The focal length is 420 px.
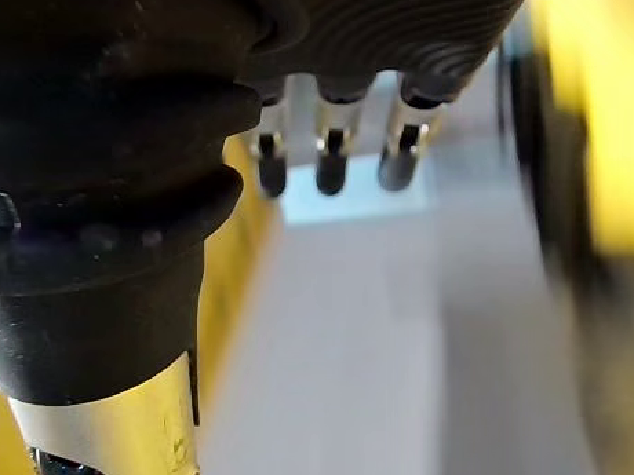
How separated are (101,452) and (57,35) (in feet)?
0.253

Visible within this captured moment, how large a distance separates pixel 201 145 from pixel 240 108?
11 millimetres

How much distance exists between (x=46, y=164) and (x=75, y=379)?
4.5 cm

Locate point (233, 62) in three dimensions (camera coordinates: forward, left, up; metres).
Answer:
(0.066, 0.013, 0.028)

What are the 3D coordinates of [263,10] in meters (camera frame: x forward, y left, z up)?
(0.063, 0.008, 0.035)

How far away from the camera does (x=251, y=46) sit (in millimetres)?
72

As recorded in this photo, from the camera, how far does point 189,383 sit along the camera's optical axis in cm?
9.2

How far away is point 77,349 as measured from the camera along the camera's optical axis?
2.74 inches

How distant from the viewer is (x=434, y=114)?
140 mm

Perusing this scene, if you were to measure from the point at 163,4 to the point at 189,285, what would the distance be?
5.0 centimetres

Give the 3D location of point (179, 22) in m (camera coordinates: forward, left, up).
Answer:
(0.051, 0.017, 0.027)

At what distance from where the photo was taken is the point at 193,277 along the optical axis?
8.1 centimetres

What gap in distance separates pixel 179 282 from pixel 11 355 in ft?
0.102

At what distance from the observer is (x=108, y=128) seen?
4.8 cm

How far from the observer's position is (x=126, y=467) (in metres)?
0.084

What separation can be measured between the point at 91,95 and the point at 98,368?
0.166 ft

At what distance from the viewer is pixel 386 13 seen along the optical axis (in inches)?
3.06

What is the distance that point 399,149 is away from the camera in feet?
0.571
